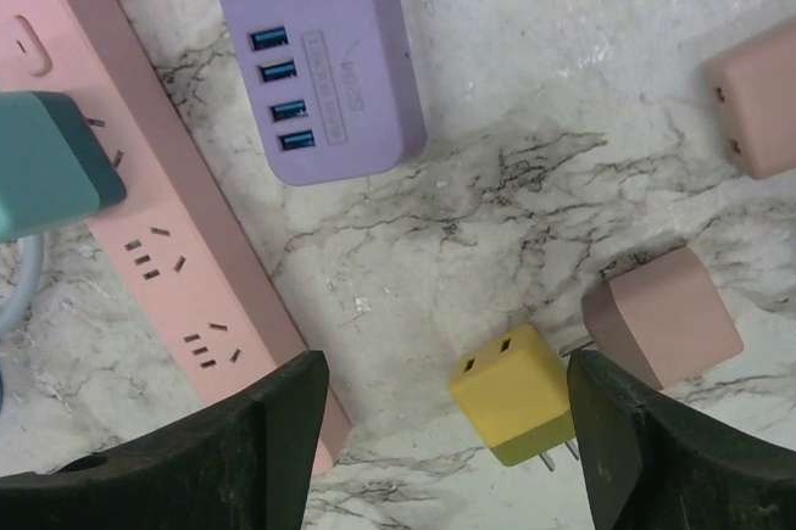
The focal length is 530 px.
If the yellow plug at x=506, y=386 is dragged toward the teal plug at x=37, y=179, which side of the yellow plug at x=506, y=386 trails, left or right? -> Right
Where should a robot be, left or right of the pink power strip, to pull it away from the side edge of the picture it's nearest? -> Right
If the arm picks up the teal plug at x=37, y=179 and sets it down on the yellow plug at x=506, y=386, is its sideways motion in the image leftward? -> No
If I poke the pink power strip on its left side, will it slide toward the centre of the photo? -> Yes
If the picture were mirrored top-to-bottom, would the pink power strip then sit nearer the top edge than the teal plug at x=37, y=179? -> No
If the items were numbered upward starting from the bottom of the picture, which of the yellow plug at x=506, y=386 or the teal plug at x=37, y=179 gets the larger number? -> The teal plug
